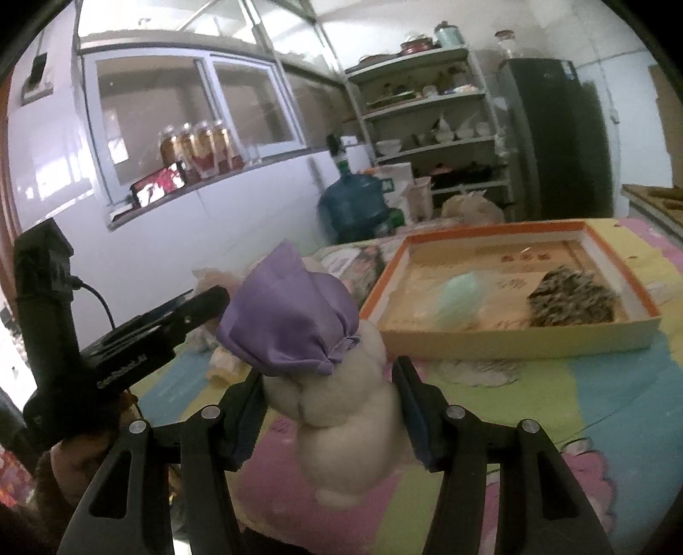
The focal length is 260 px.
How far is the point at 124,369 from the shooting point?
0.10 metres

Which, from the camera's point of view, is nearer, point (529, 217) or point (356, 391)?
point (356, 391)

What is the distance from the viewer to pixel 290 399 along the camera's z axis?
0.295 ft

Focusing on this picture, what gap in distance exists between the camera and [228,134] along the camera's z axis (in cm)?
64.3

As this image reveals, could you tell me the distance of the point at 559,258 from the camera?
24.7cm

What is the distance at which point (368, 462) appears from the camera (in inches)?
3.10

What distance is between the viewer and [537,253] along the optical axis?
276 mm

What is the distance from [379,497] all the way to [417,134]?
6.982 feet

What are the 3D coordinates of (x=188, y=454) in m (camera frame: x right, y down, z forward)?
(-0.040, 0.043, 0.052)

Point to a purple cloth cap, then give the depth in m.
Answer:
(293, 320), 0.083 m

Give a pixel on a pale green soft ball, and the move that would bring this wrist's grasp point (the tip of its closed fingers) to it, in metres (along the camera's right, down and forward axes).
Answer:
(463,299), offset (0.105, -0.030, 0.074)

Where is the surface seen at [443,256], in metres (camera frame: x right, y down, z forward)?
(0.155, -0.051, 0.358)

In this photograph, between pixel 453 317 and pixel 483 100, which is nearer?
pixel 453 317

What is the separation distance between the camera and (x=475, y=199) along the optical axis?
0.99 metres

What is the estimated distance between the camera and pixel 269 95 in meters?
0.99

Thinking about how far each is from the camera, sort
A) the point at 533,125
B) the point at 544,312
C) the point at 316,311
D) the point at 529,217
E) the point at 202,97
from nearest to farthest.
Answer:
the point at 316,311
the point at 544,312
the point at 202,97
the point at 533,125
the point at 529,217

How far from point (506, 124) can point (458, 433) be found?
90.04 inches

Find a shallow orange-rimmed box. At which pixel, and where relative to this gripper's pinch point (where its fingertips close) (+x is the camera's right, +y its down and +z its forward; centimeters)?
(491, 229), offset (22.2, -12.7, 19.6)
